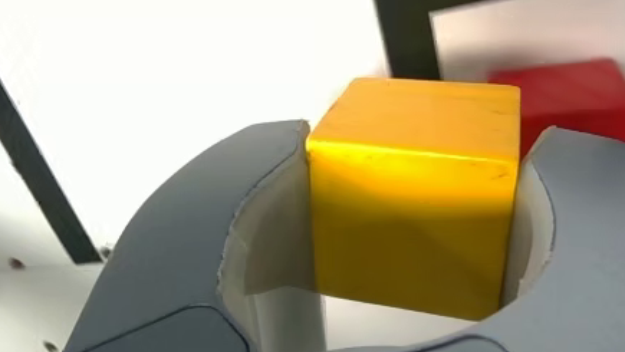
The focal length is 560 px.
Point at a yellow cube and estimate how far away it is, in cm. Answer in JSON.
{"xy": [420, 194], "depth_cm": 10.3}
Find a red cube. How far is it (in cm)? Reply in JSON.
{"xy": [573, 104], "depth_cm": 16.0}
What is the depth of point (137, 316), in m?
0.075
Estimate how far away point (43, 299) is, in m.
0.324
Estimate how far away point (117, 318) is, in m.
0.076
